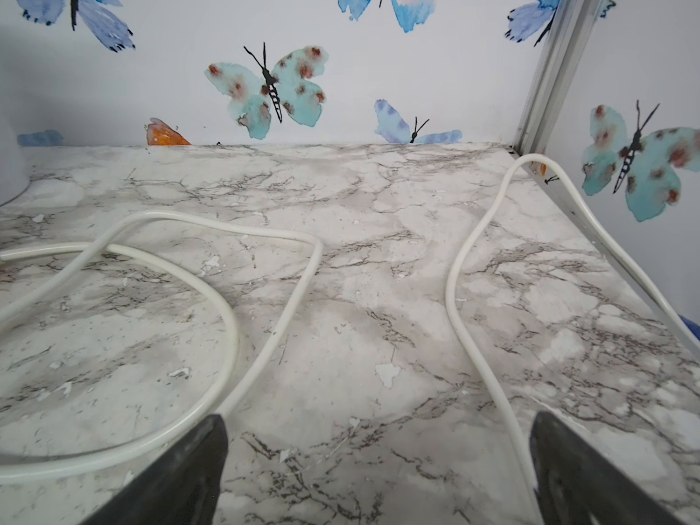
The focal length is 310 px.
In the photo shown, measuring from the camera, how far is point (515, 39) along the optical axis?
38.2cm

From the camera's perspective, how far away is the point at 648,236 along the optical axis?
30.1 cm

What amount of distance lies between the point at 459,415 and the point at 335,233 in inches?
6.84

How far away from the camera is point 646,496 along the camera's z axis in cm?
6.2

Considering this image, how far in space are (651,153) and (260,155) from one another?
1.418 feet

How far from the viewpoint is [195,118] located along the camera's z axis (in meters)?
0.429

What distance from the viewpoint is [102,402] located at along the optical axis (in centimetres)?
18.6

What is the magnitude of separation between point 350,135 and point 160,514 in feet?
1.427

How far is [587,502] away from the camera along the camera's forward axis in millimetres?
71

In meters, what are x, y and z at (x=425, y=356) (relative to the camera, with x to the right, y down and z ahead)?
(0.050, 0.057, 0.202)

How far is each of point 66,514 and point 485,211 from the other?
35.3 centimetres

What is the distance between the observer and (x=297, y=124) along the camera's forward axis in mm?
434

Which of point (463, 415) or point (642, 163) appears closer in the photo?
point (463, 415)

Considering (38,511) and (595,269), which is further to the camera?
(595,269)

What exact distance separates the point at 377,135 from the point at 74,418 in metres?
0.411

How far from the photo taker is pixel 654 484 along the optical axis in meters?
0.152

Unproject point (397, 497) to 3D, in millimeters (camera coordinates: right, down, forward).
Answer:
(24, 105, 152)

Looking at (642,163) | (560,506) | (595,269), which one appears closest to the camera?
(560,506)

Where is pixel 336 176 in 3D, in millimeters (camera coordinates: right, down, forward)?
(-14, -94, 366)

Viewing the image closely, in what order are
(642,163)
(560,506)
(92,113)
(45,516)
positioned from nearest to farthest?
(560,506), (45,516), (642,163), (92,113)

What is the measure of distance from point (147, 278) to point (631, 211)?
471 mm

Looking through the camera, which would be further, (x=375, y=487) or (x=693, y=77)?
(x=693, y=77)

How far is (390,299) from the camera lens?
23.6 centimetres
